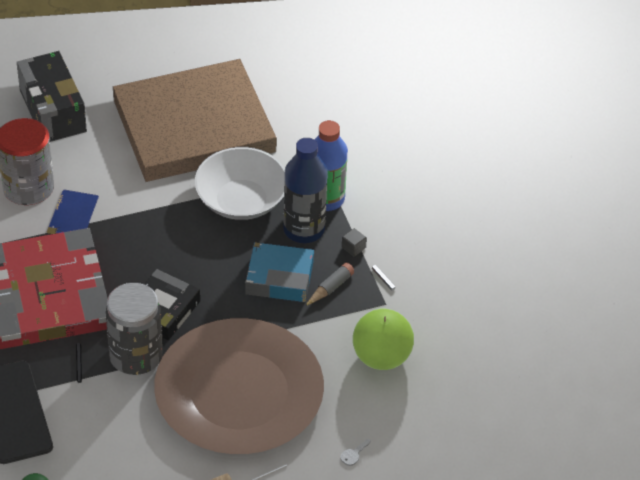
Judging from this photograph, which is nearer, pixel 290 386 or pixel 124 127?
pixel 290 386

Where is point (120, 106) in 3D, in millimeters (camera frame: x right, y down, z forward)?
(-294, -197, 2942)

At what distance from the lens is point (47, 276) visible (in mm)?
2728

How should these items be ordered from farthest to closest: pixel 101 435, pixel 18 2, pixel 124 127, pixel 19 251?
pixel 18 2 > pixel 124 127 > pixel 19 251 > pixel 101 435

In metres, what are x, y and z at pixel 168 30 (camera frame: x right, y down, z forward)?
(-0.235, -0.326, 3.098)

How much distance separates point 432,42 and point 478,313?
0.543 m

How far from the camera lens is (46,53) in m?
3.057

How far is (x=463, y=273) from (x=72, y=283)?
54.3 centimetres

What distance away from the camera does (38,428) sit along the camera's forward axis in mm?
2582

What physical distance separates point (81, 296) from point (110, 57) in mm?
498

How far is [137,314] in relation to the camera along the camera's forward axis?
2.573 metres

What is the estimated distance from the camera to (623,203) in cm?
288.5

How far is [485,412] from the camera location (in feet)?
8.631

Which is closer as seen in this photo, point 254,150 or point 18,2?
point 254,150

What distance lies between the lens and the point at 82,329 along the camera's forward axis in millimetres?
2690

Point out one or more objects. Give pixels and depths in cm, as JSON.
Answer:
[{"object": "plate", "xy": [239, 386], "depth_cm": 264.2}, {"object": "key", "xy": [353, 454], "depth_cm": 257.6}]

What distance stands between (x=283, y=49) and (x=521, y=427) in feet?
2.557

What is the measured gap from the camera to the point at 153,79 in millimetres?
2981
